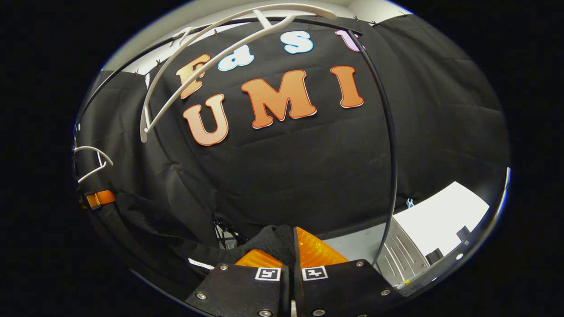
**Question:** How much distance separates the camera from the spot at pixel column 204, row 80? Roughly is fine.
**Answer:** 0.77 meters

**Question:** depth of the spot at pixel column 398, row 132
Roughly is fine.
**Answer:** 0.80 meters

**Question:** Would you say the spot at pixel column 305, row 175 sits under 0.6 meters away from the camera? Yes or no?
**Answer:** No

